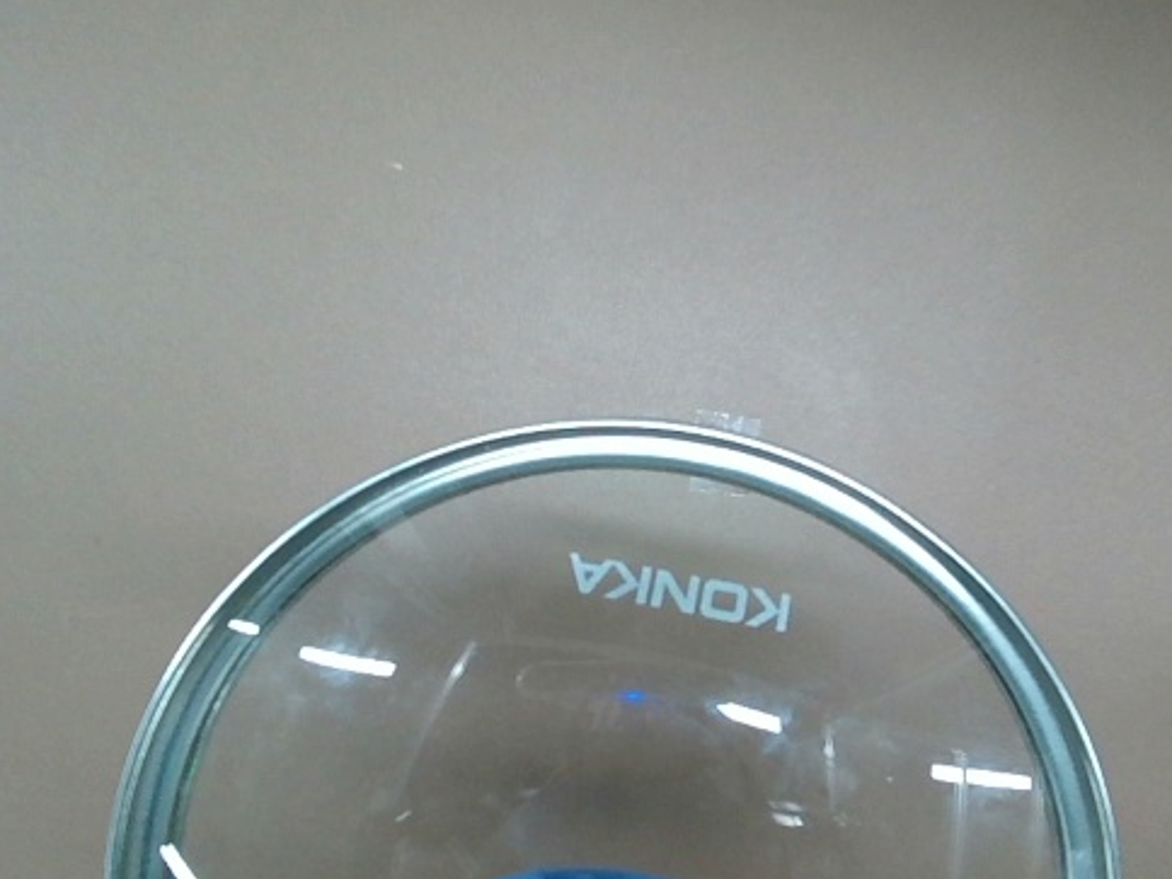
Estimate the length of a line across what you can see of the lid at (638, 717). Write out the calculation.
Physical size ≈ 15.7 cm
Endpoints: (147, 713), (1079, 721)
Size in pixels = √((1079 - 147)² + (721 - 713)²) = 932 px
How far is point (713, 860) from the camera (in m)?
0.32
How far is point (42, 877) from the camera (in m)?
0.36
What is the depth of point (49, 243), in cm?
34.0
